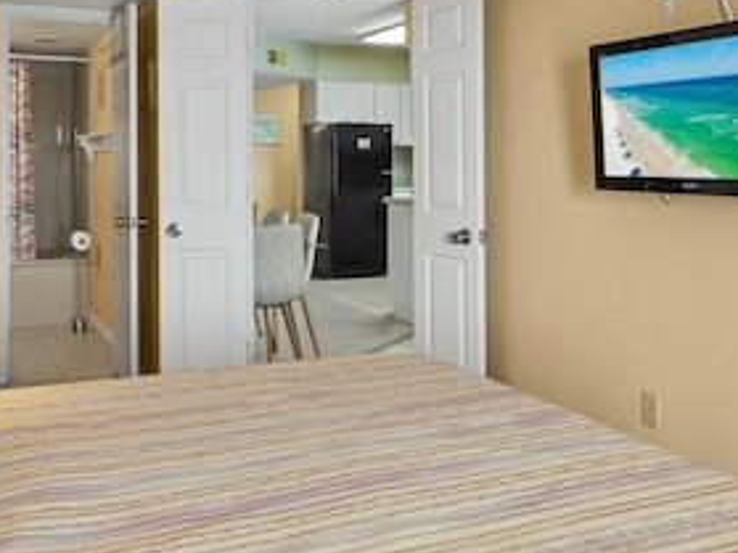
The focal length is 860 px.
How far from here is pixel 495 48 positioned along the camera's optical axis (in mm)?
3872

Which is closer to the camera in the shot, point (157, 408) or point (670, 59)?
point (157, 408)

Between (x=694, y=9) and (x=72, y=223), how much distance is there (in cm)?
640

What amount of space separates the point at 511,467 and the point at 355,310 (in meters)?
5.55

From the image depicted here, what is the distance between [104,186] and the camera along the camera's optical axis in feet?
19.6

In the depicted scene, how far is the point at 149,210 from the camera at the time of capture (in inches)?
170

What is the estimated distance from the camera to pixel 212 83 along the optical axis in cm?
397

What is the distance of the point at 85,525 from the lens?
144 cm

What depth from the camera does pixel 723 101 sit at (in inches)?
99.1

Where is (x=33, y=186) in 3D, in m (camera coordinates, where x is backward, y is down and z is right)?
(-7.82, -0.85, -3.17)

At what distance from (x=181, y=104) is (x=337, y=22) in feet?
9.94

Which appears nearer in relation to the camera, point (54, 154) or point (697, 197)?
point (697, 197)

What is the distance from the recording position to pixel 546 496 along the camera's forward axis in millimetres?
1595

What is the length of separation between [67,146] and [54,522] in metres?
7.10

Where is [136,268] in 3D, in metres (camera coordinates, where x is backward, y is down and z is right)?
(-4.37, -0.05, -1.20)

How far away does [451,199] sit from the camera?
12.7ft

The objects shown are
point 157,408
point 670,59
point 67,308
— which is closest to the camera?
point 157,408

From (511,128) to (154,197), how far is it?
1.77 m

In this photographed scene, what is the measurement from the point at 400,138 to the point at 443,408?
7.08 metres

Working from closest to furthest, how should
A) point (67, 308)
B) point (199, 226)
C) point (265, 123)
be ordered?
1. point (199, 226)
2. point (67, 308)
3. point (265, 123)

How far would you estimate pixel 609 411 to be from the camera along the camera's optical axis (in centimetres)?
342

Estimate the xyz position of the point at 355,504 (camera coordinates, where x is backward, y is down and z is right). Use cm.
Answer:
(-154, 38, -3)

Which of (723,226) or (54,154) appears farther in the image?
(54,154)
